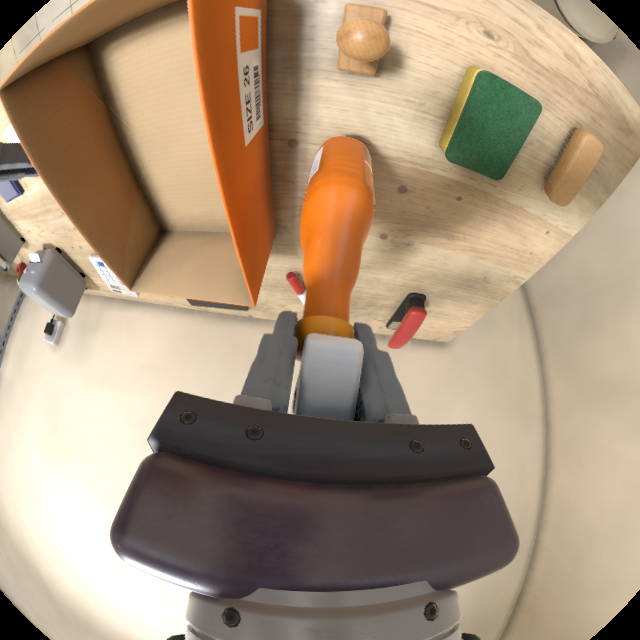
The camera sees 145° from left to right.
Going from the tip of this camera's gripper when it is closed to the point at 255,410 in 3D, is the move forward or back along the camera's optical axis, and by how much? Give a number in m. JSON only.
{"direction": "back", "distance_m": 0.090}

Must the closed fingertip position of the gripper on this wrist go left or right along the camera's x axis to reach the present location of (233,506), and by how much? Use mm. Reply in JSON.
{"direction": "left", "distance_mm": 18}

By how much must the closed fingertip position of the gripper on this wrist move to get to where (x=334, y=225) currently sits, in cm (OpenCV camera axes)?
(0.7, -6.6, -1.2)

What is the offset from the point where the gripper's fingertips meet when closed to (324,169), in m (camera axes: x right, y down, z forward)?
(0.002, -0.113, -0.002)

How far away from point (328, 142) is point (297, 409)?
0.648 feet

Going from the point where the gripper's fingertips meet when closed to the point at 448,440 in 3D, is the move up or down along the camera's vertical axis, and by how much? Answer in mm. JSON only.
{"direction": "down", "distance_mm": 25}

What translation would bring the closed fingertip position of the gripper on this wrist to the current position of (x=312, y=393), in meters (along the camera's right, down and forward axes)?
(-0.004, 0.018, -0.060)

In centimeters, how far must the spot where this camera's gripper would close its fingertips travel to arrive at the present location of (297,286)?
27.7

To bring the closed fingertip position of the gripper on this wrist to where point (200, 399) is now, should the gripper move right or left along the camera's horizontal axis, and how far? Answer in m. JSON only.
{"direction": "left", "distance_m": 0.034}

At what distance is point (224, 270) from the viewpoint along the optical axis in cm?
30.0

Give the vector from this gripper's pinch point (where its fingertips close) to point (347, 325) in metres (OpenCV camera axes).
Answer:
(0.013, -0.008, -0.022)

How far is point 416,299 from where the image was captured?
16.58 inches

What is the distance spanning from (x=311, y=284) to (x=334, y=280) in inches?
0.54

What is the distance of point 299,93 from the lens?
0.157m

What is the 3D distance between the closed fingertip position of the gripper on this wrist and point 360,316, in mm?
385

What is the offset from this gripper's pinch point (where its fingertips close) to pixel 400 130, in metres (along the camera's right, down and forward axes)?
(0.073, -0.186, 0.026)

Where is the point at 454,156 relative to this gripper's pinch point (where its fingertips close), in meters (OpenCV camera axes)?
(0.115, -0.152, 0.011)

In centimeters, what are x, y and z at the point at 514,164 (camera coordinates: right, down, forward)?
(20.3, -16.3, 17.2)

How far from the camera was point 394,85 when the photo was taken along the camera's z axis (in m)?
0.139
